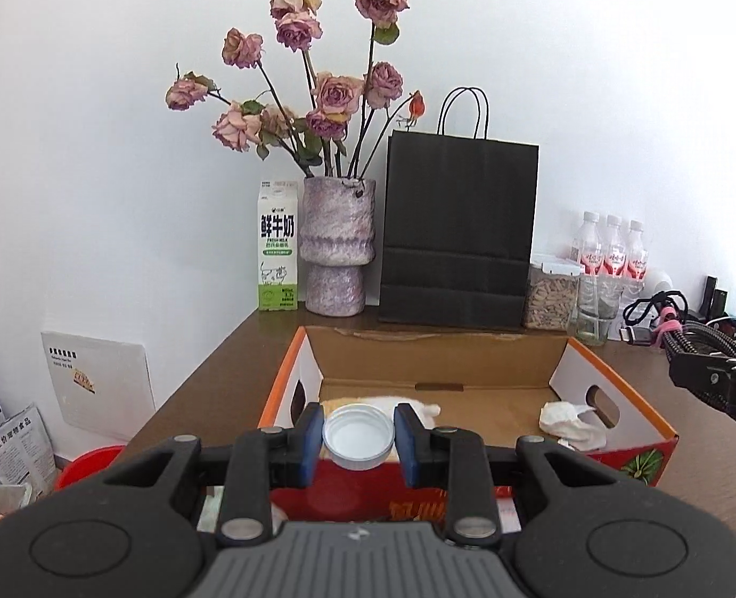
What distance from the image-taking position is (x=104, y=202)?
0.803 metres

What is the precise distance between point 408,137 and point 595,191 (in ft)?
1.386

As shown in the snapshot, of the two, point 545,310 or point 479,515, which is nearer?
point 479,515

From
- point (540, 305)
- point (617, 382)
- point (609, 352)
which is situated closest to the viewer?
point (617, 382)

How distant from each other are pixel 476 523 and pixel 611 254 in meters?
0.826

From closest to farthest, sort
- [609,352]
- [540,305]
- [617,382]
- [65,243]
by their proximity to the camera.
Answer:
1. [617,382]
2. [609,352]
3. [540,305]
4. [65,243]

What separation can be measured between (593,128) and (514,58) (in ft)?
0.718

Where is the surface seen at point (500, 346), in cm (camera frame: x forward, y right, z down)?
(46.1, 16.1, 5.6)

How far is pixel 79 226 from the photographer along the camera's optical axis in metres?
0.823

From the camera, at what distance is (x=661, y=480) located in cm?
28.6

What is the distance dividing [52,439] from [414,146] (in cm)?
151.5

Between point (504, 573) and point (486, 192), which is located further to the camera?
point (486, 192)

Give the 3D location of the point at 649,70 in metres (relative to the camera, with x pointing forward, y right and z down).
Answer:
(0.630, 0.648, -0.533)

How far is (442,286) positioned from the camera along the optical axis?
687 millimetres

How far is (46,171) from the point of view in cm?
78.6

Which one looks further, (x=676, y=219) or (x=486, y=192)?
(x=676, y=219)

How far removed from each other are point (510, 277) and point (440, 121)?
310mm

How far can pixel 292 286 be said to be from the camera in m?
0.732

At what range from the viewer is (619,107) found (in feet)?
2.190

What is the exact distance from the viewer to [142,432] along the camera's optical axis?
34.3cm

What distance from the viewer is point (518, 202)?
63.4cm

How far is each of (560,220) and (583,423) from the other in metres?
0.520

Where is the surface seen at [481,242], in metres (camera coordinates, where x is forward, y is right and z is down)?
(0.664, 0.196, -0.098)
